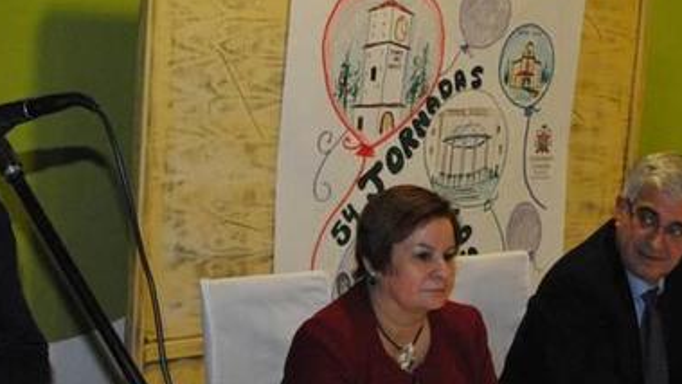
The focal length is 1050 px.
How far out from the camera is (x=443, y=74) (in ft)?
11.5

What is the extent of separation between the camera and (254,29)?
3045 mm

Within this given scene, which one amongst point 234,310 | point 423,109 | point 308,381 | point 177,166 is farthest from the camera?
point 423,109

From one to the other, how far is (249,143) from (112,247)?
0.52m

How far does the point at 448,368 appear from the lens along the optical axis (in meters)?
2.02

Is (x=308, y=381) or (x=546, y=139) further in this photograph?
(x=546, y=139)

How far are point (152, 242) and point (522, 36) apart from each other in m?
1.58

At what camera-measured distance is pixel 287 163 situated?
314 cm

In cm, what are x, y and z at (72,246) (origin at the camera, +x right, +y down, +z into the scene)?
(-78, 16, 303)

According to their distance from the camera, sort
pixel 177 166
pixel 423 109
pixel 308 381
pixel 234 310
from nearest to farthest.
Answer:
pixel 308 381 < pixel 234 310 < pixel 177 166 < pixel 423 109

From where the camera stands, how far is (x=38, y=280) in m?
2.99

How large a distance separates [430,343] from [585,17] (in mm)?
2247

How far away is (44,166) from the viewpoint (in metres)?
2.96

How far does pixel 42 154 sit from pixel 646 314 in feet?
5.55

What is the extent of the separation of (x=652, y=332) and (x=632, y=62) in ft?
6.53

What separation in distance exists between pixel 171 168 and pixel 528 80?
146 centimetres

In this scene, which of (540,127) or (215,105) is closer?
(215,105)

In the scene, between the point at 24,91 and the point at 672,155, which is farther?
the point at 24,91

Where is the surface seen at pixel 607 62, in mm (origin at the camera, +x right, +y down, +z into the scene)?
(1012, -490, 4050)

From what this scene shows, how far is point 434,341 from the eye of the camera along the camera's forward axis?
6.66 feet

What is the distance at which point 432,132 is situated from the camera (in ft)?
11.5

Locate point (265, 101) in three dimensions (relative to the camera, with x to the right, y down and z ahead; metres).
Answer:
(-0.22, -0.26, 3.08)

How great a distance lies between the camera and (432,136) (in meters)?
3.51
